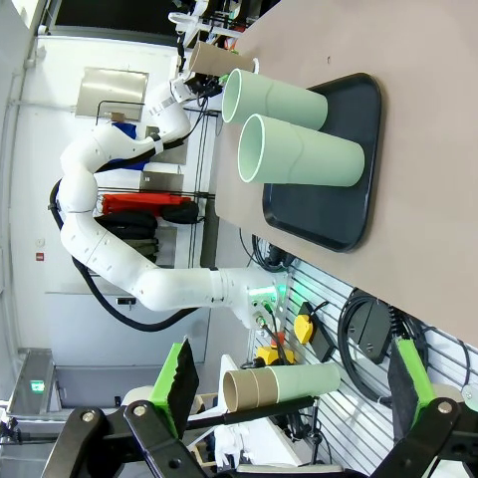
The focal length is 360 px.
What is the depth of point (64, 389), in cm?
436.9
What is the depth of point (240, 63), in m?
0.861
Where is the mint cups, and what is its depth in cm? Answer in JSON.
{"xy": [297, 149], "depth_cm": 42.7}
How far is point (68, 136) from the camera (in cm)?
351.0
